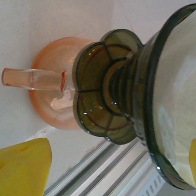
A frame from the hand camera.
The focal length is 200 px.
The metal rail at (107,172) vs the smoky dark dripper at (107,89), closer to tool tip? The smoky dark dripper
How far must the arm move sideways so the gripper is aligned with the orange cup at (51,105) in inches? 3.0 inches left
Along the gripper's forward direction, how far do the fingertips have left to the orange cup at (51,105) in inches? 4.5 inches
